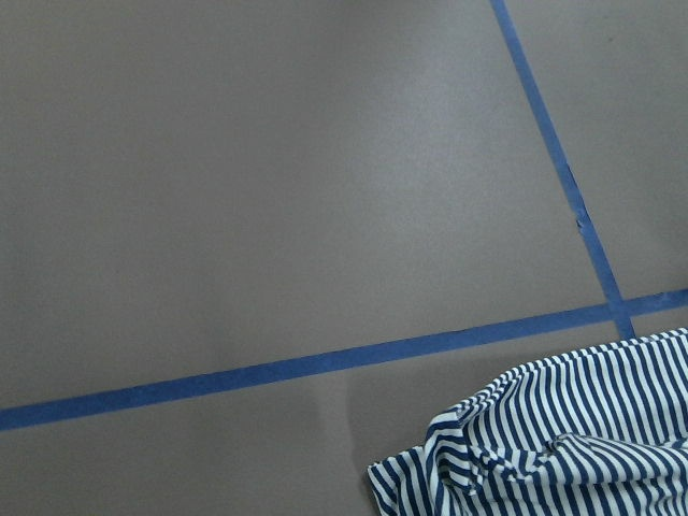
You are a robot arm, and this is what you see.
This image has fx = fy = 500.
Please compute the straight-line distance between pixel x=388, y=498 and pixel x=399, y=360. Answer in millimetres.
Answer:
65 millimetres
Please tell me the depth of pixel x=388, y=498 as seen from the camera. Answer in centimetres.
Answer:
23.4 centimetres
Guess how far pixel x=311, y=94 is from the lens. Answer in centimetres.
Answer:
30.7 centimetres
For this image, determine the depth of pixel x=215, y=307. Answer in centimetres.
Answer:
25.8 centimetres
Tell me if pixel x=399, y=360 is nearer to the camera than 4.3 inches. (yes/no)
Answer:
no
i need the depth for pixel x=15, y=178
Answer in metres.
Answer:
0.272 metres
